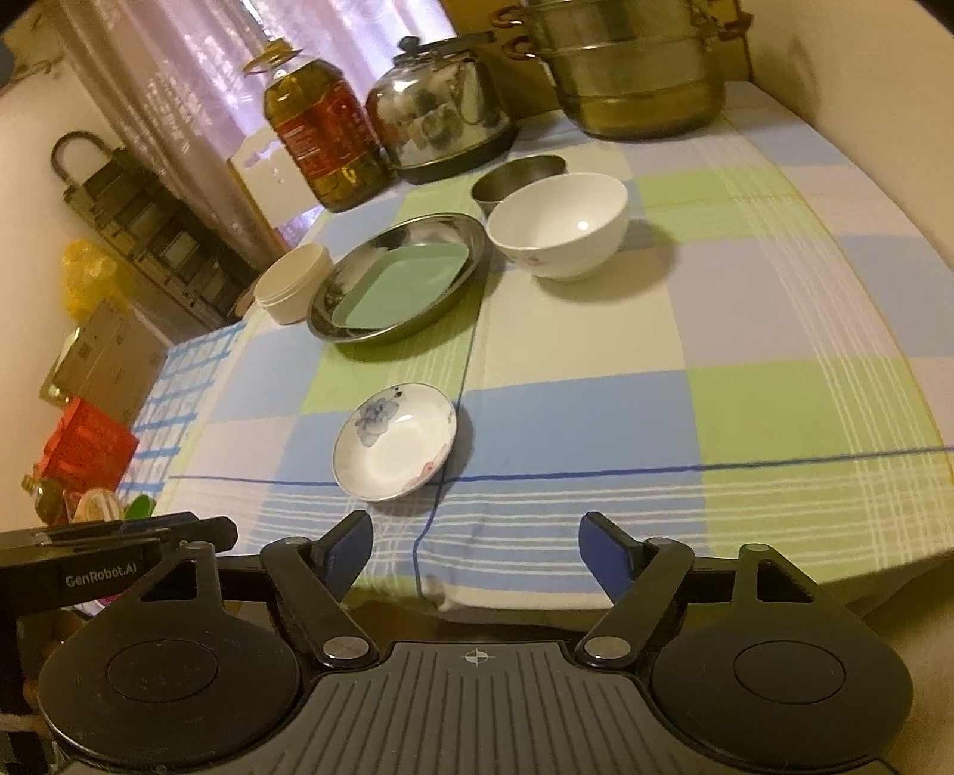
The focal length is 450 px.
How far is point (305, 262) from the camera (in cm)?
57.0
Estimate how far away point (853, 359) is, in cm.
22.1
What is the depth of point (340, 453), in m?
0.34
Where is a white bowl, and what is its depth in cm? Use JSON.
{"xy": [558, 227], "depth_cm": 38.4}
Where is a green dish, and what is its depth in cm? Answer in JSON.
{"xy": [405, 281], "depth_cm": 48.9}
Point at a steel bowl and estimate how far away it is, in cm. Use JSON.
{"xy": [518, 173], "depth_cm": 48.3}
